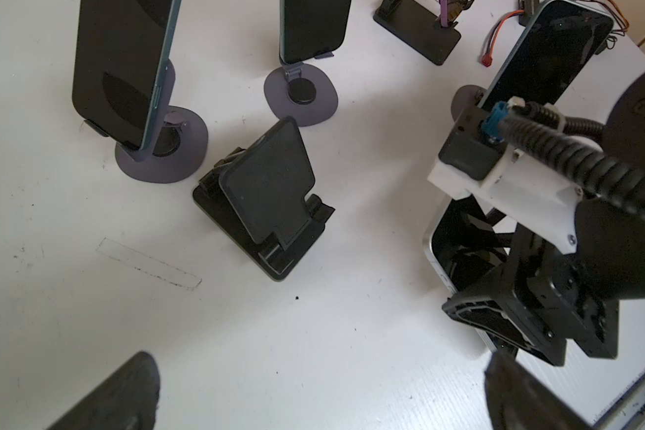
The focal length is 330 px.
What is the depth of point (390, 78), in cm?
42.1
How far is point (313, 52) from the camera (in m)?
0.33
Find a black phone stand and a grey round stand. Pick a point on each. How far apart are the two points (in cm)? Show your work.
Black phone stand: pixel (250, 192), depth ≈ 22.2 cm
Grey round stand: pixel (300, 88), depth ≈ 37.9 cm
Gap across the image ≈ 11.0 cm
Depth gap = 37.9 - 22.2 = 15.7 cm
Distance = sqrt(gap across the image^2 + depth gap^2) = sqrt(11.0^2 + 15.7^2) = 19.2 cm
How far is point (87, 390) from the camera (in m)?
0.24
